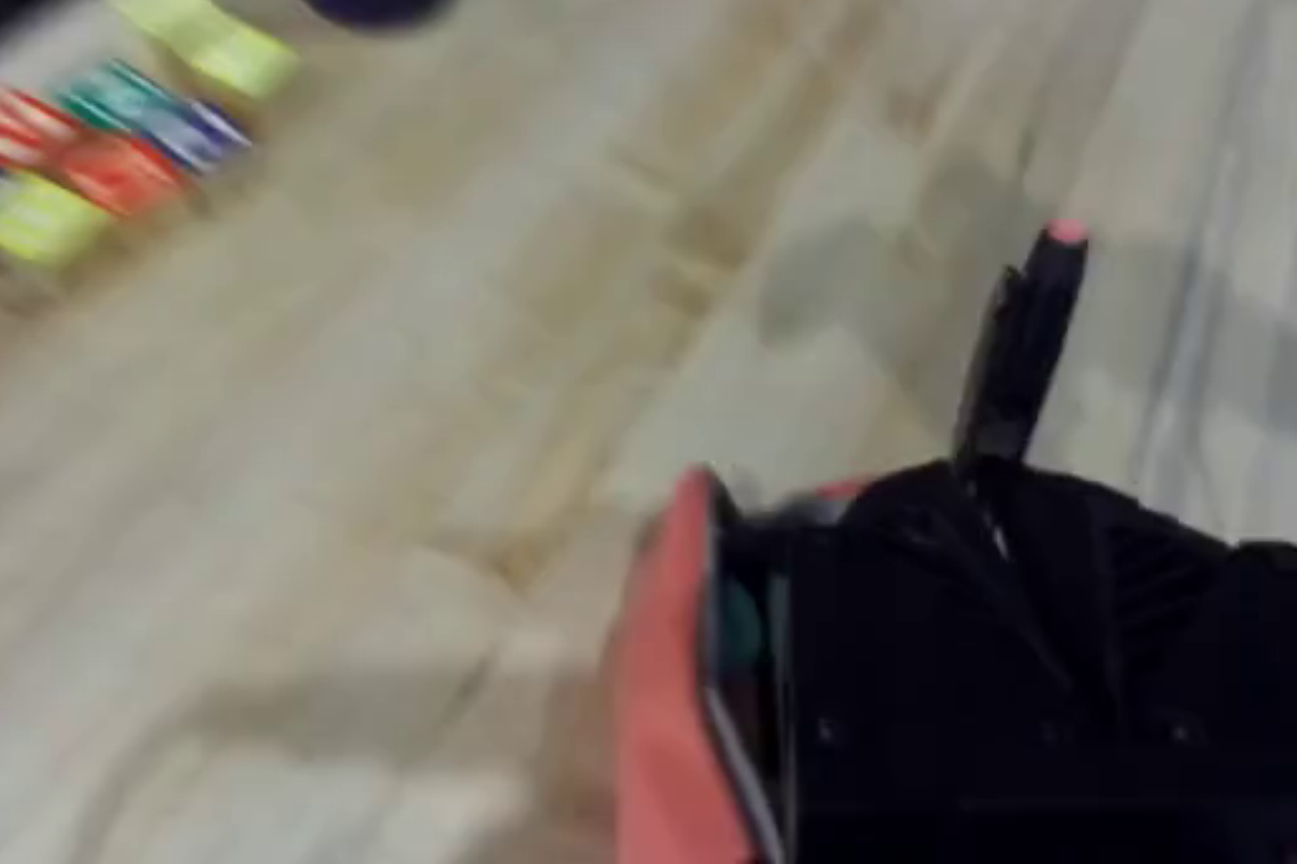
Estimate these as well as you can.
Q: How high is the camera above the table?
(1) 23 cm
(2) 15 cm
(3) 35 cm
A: 3
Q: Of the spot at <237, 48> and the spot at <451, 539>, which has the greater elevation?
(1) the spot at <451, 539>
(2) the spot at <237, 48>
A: 2
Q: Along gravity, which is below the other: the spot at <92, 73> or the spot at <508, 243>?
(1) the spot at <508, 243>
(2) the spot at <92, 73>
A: 1
